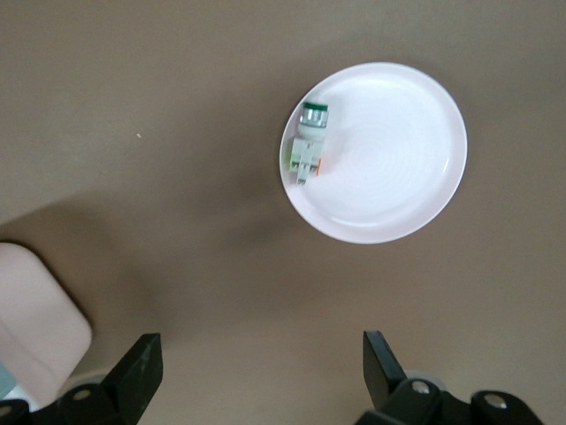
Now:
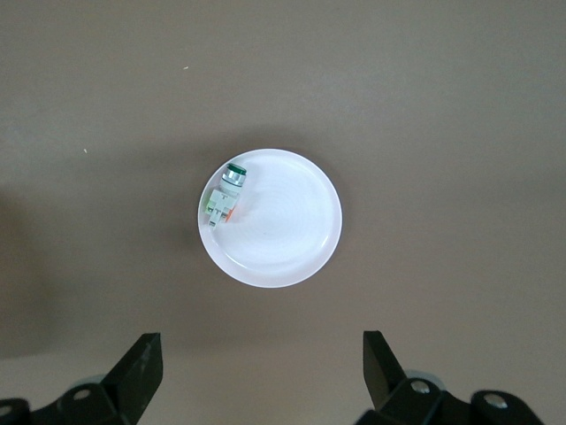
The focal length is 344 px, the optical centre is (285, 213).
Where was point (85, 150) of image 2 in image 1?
[138, 135]
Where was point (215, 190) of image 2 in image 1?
[296, 140]
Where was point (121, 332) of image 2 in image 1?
[231, 319]
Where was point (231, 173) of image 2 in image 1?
[310, 114]
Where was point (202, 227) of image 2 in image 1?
[290, 187]
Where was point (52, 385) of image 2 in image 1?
[181, 377]
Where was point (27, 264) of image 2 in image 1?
[122, 269]
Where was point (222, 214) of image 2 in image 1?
[311, 167]
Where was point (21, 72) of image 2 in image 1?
[49, 65]
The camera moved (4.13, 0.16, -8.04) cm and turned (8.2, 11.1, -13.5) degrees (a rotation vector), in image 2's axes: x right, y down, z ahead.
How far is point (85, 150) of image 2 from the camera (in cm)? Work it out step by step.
Match in image 1: (138, 135)
Lens distortion: small
Without the rotation = (138, 135) rotated by (-8.2, -11.1, 13.5) degrees = (77, 137)
Parallax in y = 137 - 150 = -13 px
Pixels from centre = 137 - 213 = -76 px
Depth = (focal length * move down - pixels from centre * move ahead) / parallax = (344 * 0.16 - (-76) * (-8.04)) / (-13) = (55.04 - 611.04) / (-13) = -556 / (-13) = 42.8 cm
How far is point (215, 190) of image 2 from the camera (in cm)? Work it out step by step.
Match in image 1: (296, 140)
Lens distortion: small
Without the rotation = (296, 140) rotated by (-8.2, -11.1, 13.5) degrees = (241, 186)
Parallax in x = 241 - 215 = 26 px
Pixels from centre = 241 - 285 = -44 px
Depth = (focal length * move right - pixels from centre * move ahead) / parallax = (344 * 4.13 - (-44) * (-8.04)) / 26 = (1420.72 - 353.76) / 26 = 1066.96 / 26 = 41.0 cm
